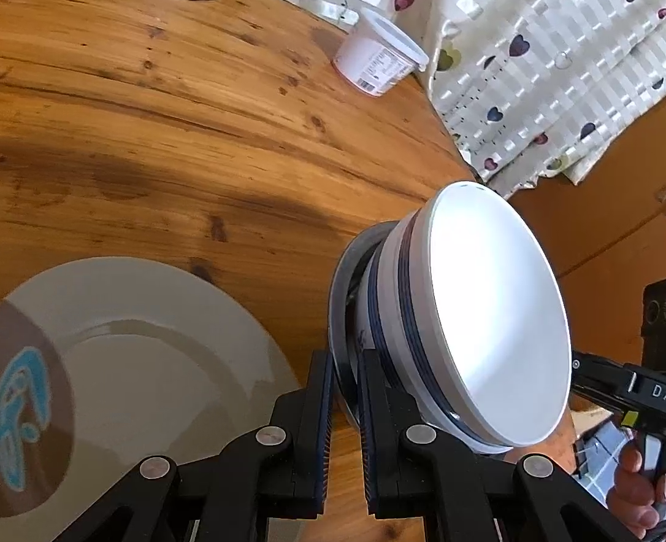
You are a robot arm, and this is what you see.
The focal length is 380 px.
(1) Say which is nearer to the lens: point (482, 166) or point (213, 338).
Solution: point (213, 338)
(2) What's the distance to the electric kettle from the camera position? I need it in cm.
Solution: I can't find the electric kettle in this picture.
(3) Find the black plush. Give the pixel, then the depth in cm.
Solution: This image doesn't seem to have a black plush in it.
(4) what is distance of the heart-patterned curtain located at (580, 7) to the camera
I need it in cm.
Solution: about 60.3 centimeters
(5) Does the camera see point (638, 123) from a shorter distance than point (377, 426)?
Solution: no
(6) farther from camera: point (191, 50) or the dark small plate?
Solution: point (191, 50)
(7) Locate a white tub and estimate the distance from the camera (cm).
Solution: (378, 59), 42.5 centimeters
